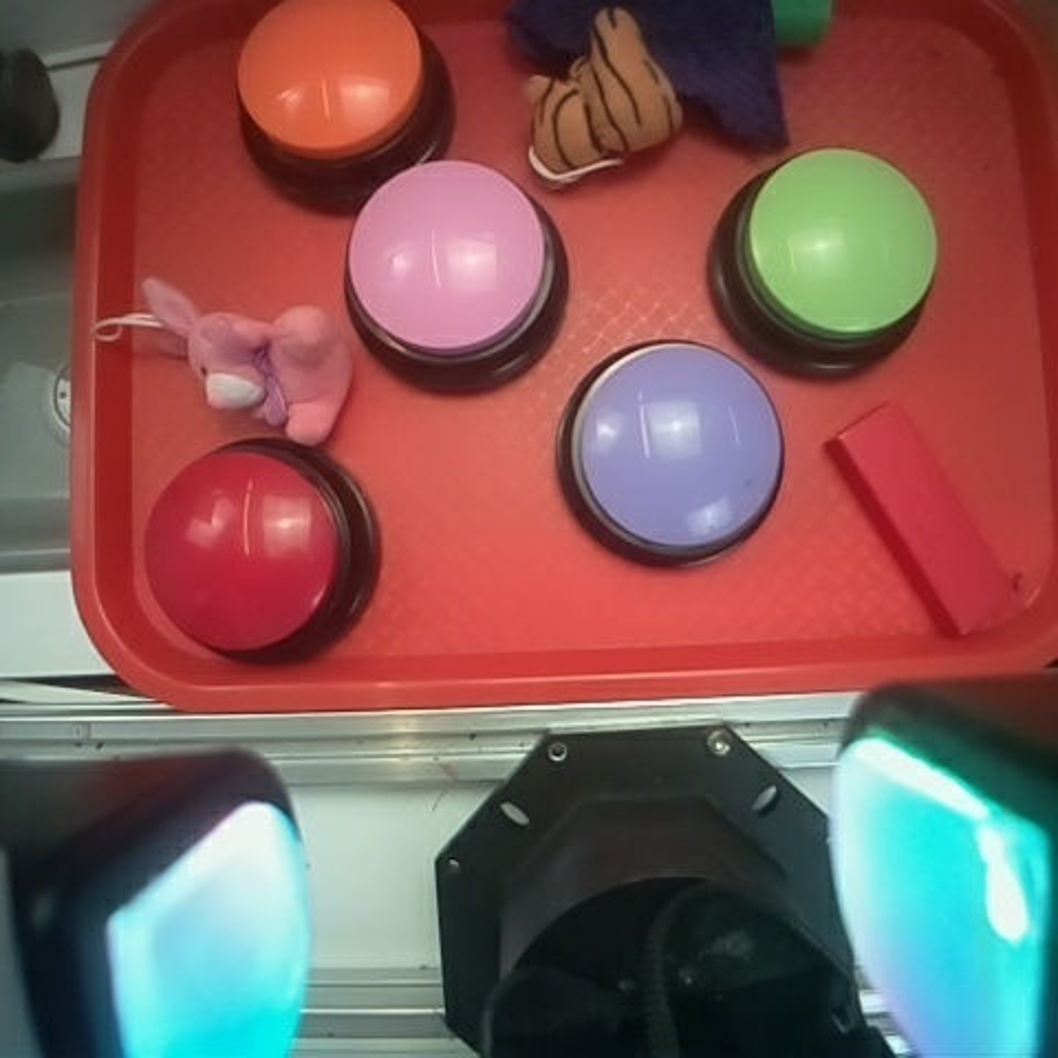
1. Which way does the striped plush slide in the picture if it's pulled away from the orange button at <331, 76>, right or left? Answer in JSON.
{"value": "right"}
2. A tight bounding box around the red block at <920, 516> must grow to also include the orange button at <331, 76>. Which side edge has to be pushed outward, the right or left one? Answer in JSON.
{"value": "left"}
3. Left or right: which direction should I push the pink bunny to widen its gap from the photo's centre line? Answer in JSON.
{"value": "left"}
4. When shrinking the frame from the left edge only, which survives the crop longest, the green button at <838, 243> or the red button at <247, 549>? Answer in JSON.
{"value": "the green button"}
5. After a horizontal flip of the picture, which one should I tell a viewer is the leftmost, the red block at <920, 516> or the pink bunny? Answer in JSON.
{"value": "the red block"}
